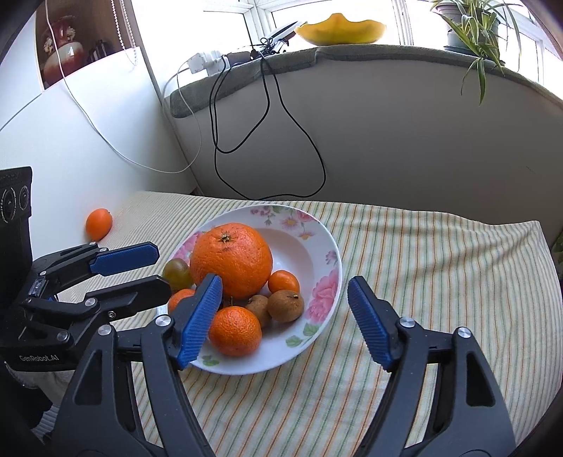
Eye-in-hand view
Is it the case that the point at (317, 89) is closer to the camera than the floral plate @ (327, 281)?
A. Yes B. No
B
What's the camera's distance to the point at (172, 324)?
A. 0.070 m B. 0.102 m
A
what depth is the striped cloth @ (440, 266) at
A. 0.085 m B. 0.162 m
B
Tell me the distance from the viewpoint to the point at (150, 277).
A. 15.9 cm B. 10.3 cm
B
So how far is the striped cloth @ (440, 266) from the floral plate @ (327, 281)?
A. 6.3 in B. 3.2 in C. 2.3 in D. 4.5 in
D
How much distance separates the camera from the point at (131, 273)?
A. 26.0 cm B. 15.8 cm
A
